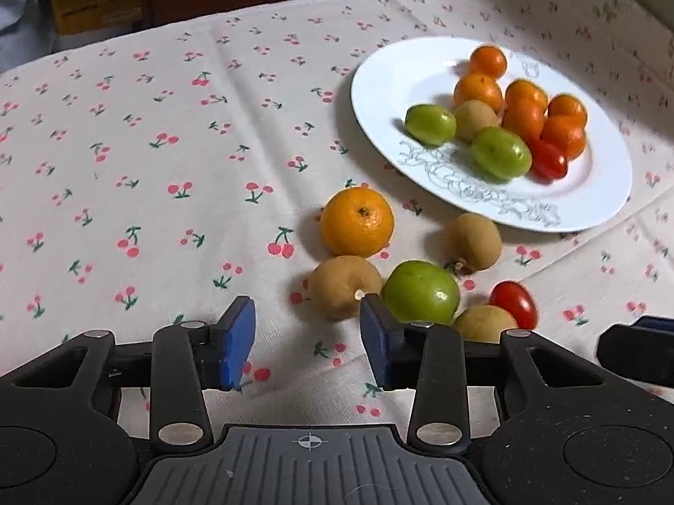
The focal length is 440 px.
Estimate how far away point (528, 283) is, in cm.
20.1
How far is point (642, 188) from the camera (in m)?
0.252
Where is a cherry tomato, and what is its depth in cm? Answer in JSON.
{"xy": [508, 296], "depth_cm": 17.7}
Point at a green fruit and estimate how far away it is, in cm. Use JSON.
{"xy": [420, 291], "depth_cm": 17.0}
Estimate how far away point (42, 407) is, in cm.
5.8
